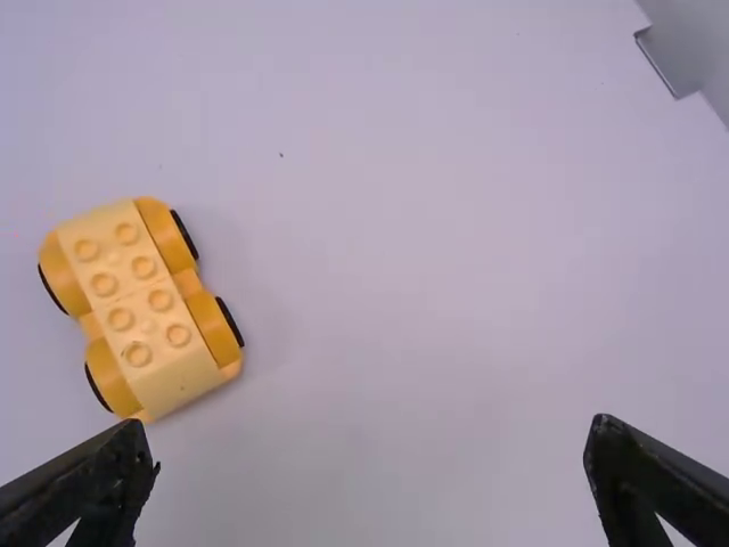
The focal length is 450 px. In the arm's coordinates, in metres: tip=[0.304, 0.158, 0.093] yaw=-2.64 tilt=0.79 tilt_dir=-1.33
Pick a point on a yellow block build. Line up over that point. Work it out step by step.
Yellow block build: at (117, 267)
Going straight down, the gripper lands at: (304, 429)
Gap right in the picture ≈ -0.080 m
Gap up in the picture ≈ 0.063 m
Picture right, in the arm's axes = (cos(yaw), sin(yaw)) = (cos(-2.64), sin(-2.64)) = (-0.877, -0.481)
Picture up, in the arm's axes = (-sin(yaw), cos(yaw)) = (0.481, -0.877)
Move = gap right × picture right + gap up × picture up = -0.080 × (-0.877, -0.481) + 0.063 × (0.481, -0.877) = (0.100, -0.017) m
New position = tip + move = (0.304, 0.158) + (0.100, -0.017) = (0.404, 0.141) m
Distance to move = √(0.100² + (-0.017)²) = 0.101 m
Already lined up (within 0.02 m)? 0.101 ≥ 0.02, so no
